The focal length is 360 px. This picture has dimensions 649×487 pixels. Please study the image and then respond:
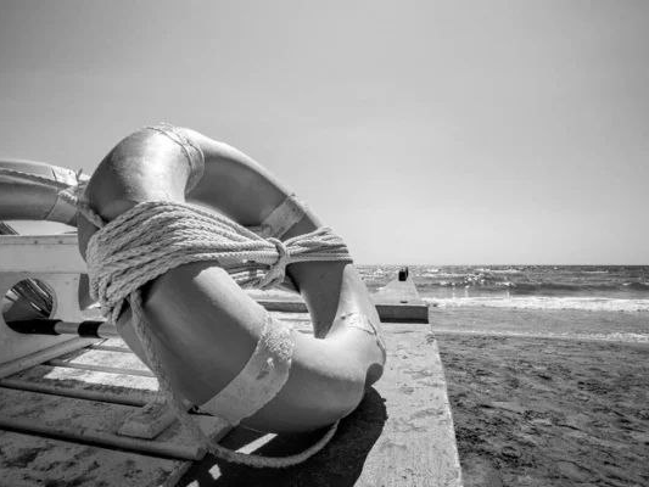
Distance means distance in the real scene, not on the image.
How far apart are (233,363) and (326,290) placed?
0.81m

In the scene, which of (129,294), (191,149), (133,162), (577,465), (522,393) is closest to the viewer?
(129,294)

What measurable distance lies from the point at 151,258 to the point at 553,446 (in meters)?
2.90

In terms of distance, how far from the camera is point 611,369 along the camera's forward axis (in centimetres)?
457

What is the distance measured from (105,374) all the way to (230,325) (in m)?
1.39

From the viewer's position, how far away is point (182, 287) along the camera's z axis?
94cm

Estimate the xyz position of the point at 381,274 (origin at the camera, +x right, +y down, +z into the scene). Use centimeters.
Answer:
(616, 334, 3884)

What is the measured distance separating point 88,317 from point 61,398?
232 cm

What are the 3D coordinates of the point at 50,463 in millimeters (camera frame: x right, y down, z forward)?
(-853, 685, 1149)

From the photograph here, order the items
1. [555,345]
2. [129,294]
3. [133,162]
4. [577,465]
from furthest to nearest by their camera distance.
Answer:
[555,345] → [577,465] → [133,162] → [129,294]

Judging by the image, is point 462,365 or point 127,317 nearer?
point 127,317

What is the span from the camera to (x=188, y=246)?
98 centimetres

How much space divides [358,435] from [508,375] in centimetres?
364

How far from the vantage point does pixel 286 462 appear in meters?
1.09

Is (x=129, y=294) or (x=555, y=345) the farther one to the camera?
(x=555, y=345)

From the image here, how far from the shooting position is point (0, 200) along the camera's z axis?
2257 mm

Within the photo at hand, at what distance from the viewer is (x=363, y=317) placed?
1.60 metres

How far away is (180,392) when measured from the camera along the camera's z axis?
3.35ft

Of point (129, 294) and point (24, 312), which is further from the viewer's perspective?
point (24, 312)

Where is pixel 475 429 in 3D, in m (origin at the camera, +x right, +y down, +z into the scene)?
(1.19, 1.46, 2.83)

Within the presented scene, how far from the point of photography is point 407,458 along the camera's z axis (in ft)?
4.02

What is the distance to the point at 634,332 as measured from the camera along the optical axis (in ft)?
25.7

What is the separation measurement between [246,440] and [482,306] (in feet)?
43.2
